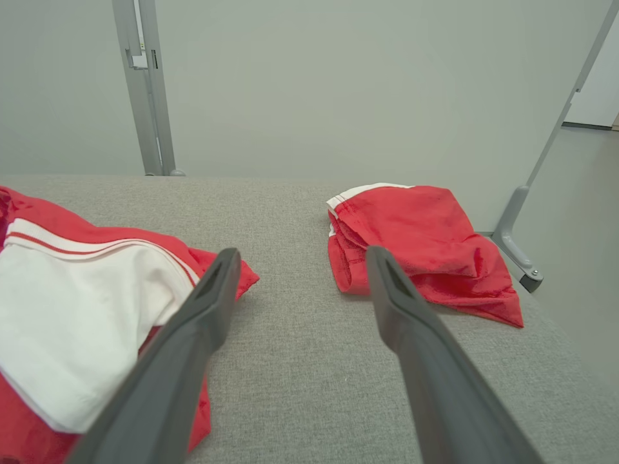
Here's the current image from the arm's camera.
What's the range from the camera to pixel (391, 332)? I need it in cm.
8.9 centimeters

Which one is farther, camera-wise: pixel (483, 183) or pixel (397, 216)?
pixel (483, 183)

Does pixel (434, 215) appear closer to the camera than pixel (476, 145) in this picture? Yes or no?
yes

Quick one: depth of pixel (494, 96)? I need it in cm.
76.6 centimeters

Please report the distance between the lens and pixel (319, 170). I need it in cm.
79.9 centimeters

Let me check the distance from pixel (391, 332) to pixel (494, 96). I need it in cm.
86.9 centimeters

